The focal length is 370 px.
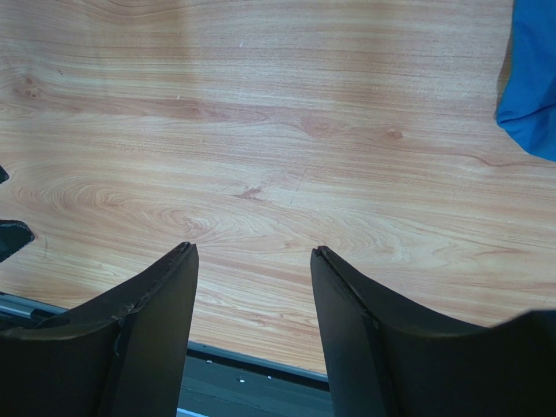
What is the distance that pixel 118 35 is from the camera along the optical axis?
0.24m

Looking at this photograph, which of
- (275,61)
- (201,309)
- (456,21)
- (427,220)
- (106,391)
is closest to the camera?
(106,391)

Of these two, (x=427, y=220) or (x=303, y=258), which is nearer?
(x=427, y=220)

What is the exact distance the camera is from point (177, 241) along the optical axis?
13.15 inches

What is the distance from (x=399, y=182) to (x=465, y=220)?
0.05 metres

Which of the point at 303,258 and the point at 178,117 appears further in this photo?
the point at 303,258

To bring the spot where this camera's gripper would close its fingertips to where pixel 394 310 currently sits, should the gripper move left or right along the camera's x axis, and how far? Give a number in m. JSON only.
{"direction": "right", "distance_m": 0.035}

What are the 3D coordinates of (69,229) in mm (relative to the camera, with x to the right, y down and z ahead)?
(-211, 21, 363)

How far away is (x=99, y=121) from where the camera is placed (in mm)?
284

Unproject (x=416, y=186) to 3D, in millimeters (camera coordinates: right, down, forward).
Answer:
(90, -15, 251)

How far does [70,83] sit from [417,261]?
293 mm

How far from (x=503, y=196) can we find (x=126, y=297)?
0.23 metres

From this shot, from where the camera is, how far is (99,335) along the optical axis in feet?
0.20

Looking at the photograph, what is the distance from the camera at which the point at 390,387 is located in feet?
0.21

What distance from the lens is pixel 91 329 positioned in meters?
0.07

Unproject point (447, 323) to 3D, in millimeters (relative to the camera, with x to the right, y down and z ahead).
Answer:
(31, 21, 71)

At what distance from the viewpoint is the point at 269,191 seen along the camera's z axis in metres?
0.28

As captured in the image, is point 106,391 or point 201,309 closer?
point 106,391

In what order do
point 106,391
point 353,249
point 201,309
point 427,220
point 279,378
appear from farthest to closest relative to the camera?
point 279,378, point 201,309, point 353,249, point 427,220, point 106,391

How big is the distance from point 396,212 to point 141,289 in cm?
20.8

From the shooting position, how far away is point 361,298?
0.294 feet

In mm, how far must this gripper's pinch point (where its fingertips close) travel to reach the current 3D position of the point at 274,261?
171

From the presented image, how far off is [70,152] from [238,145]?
0.509ft

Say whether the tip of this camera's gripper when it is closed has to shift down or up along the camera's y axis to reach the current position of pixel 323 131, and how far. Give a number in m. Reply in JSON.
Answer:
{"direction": "up", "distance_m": 0.067}

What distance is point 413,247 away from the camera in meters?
0.28

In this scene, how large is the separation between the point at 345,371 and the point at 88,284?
39.0 cm

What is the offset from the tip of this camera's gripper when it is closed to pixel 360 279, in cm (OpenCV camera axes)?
(3.3, 0.3, -4.5)
